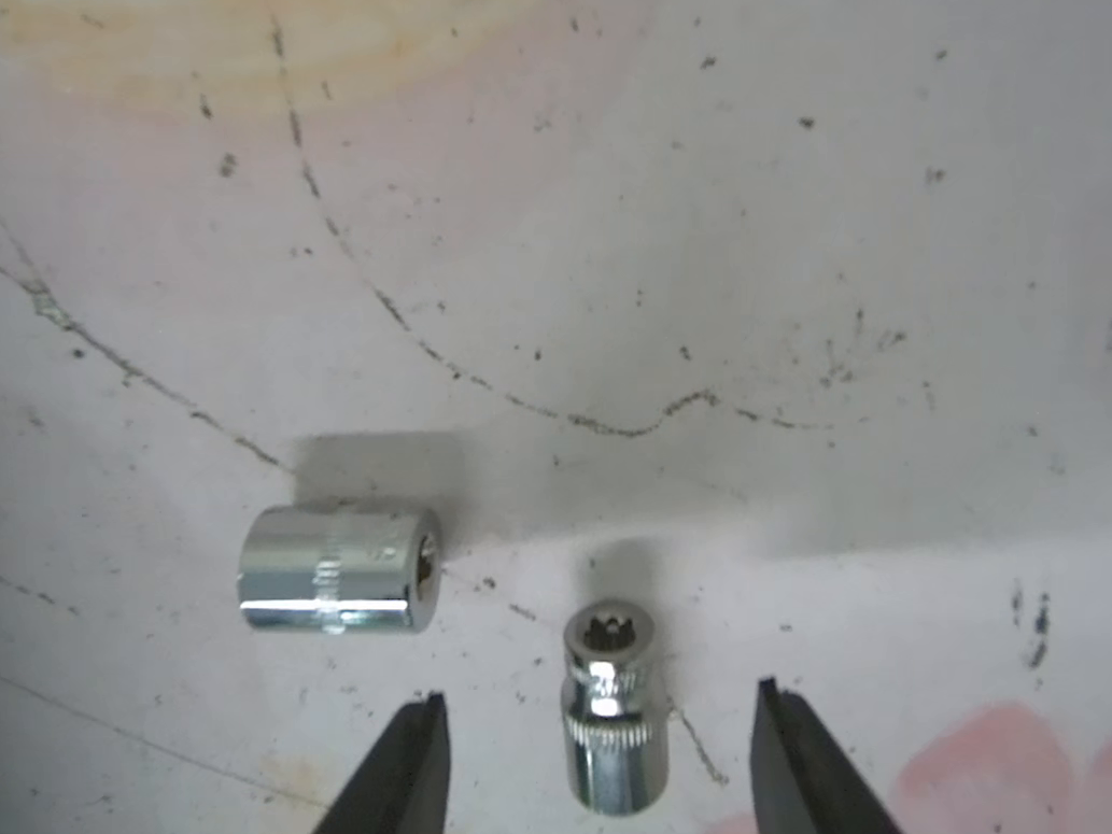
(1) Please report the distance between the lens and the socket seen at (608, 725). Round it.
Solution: Roughly 4 in from the viewpoint.
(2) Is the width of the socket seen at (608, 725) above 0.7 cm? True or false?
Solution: true
